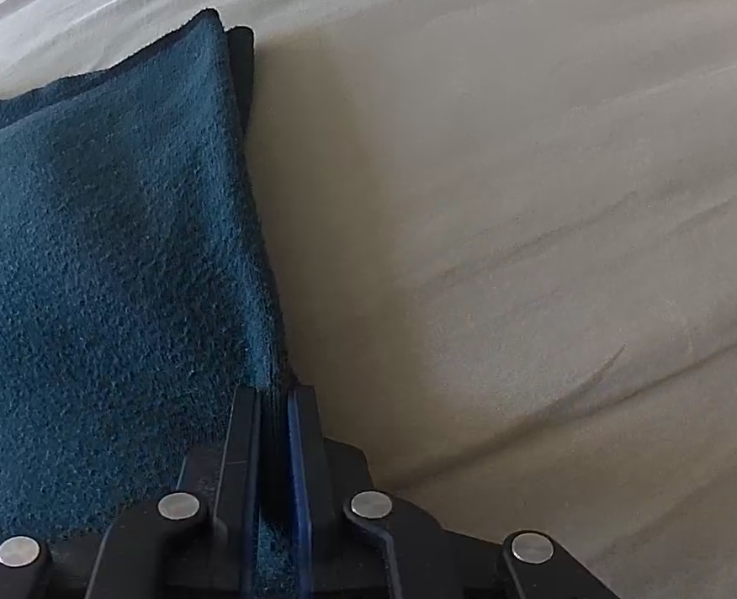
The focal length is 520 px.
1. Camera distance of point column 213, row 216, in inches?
7.3
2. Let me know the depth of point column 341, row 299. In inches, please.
6.8
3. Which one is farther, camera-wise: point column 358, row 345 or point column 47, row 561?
point column 358, row 345
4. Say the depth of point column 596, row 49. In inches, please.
8.9
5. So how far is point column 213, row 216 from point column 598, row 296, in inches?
5.4
